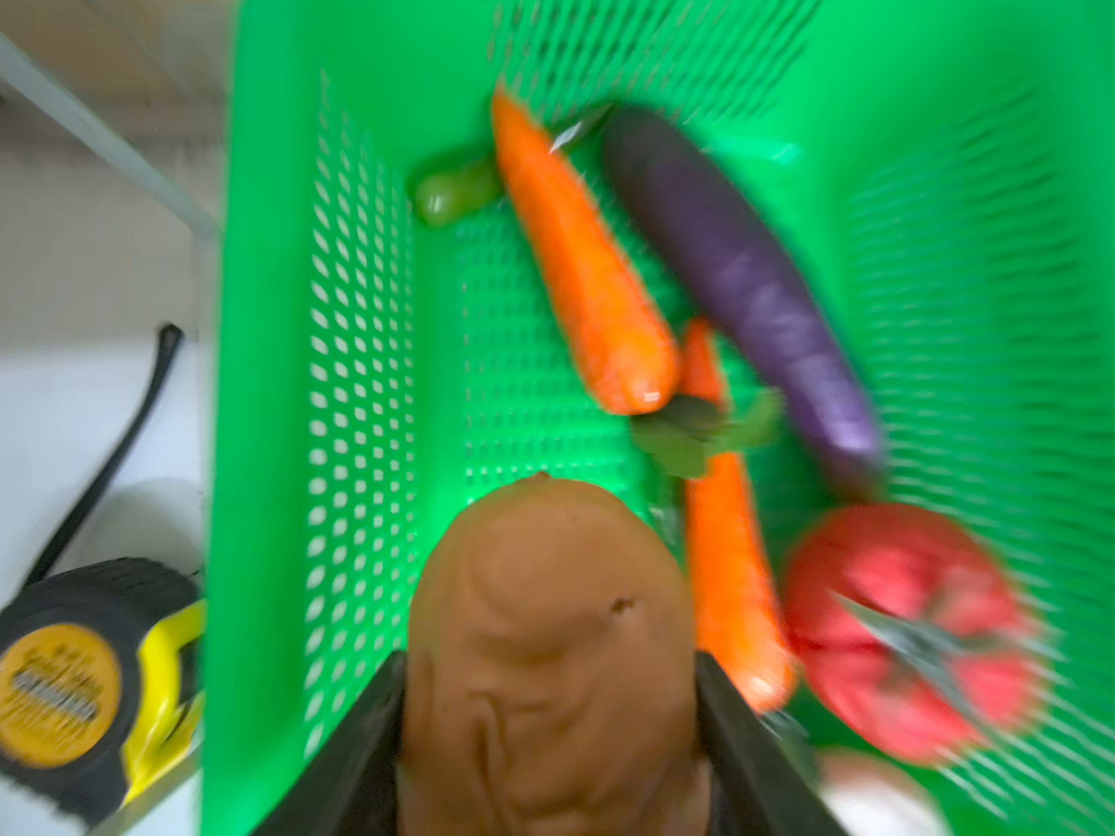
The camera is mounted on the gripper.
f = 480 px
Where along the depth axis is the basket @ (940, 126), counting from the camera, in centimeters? 18.9
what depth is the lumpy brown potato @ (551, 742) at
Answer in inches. 2.5
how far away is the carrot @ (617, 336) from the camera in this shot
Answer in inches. 7.0
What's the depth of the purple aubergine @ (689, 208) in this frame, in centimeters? 18.8
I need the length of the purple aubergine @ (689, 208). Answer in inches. 6.8
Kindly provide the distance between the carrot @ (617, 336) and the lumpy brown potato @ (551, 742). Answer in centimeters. 13.6
